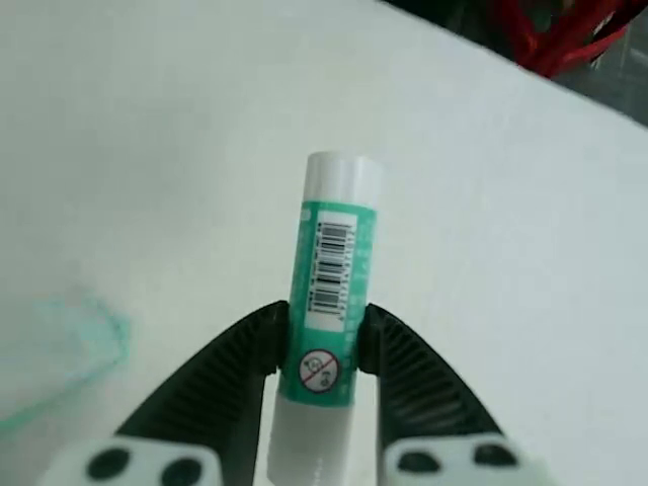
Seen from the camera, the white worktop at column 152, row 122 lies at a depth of 0.26 meters.
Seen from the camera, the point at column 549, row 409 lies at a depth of 0.29 meters.
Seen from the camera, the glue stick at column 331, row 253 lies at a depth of 0.12 meters.
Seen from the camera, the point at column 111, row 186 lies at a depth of 0.26 meters.
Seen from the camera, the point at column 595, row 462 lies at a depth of 0.29 meters.
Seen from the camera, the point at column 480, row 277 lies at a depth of 0.29 meters.
